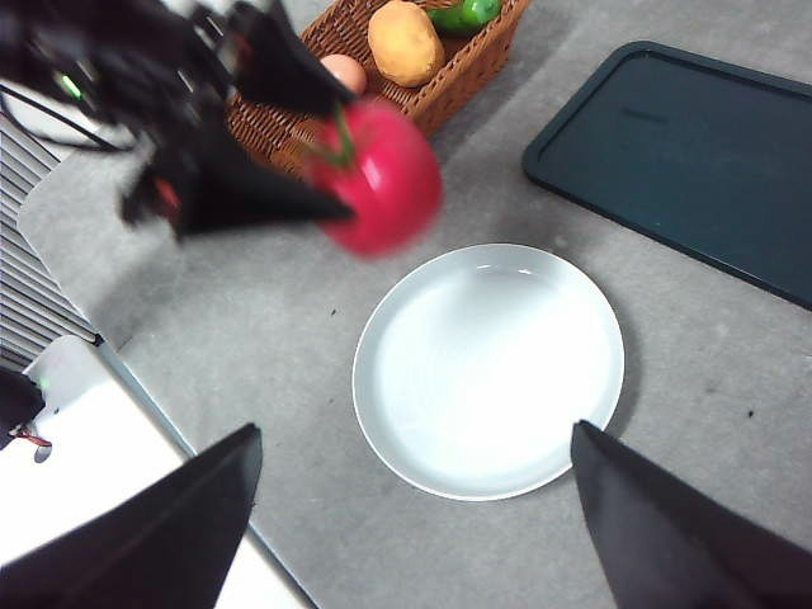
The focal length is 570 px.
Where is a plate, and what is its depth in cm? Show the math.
Position in the image: (489, 368)
Endpoints: (396, 473), (577, 267)
Size in pixels = sqrt((577 - 396)^2 + (473 - 267)^2) = 274 px
Actual size: about 18.3 cm
Depth = focal length * actual size / size in pixels = 570 * 18.3 / 274 = 38.1 cm
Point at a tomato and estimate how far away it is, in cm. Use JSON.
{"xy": [382, 178], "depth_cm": 26.4}
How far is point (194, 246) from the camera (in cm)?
56.2
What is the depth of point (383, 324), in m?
0.431
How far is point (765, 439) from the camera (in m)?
0.323
